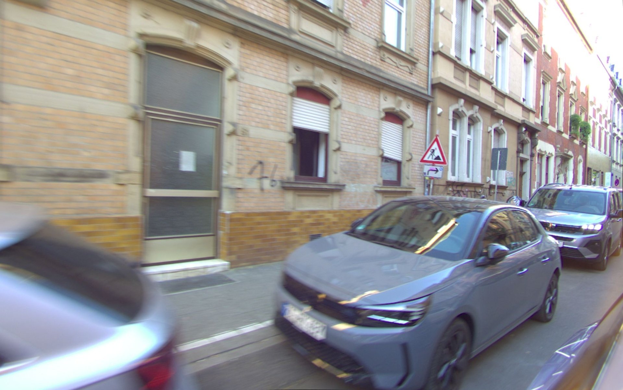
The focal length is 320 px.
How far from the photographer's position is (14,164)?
3.70 meters

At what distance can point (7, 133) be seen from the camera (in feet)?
12.0

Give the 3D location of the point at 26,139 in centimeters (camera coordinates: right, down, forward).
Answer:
(-329, -58, 376)

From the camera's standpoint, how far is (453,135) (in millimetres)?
11121

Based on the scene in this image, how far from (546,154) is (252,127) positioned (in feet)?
60.6

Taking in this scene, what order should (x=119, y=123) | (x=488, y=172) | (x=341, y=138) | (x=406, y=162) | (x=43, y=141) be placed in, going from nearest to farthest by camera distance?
(x=43, y=141) < (x=119, y=123) < (x=341, y=138) < (x=406, y=162) < (x=488, y=172)

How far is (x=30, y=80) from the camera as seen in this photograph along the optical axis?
3.77 meters

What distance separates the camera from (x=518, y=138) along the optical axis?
565 inches

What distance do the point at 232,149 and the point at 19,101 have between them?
106 inches

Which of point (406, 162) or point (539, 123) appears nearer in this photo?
point (406, 162)

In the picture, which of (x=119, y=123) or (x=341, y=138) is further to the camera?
(x=341, y=138)

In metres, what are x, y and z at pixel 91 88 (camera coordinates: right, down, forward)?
(-2.80, -1.28, 4.18)

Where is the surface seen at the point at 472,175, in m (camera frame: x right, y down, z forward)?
(5.95, -0.54, 11.62)

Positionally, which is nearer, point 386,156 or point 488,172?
point 386,156

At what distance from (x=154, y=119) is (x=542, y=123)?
61.2 feet

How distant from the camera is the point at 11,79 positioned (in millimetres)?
3671

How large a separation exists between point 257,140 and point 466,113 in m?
8.12

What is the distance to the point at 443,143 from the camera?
382 inches

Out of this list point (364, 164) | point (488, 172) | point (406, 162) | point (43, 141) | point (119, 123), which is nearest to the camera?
point (43, 141)

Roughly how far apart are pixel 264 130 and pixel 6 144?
11.4ft

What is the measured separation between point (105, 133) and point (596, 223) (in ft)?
30.6

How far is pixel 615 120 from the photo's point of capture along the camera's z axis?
31.5 metres

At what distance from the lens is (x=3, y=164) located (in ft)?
11.9
